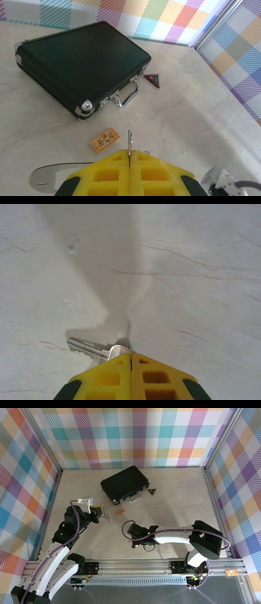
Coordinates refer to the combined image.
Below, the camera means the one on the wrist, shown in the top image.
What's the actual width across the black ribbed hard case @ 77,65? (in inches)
About 9.5 inches across.
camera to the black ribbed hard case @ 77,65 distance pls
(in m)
Close to 0.345 meters.
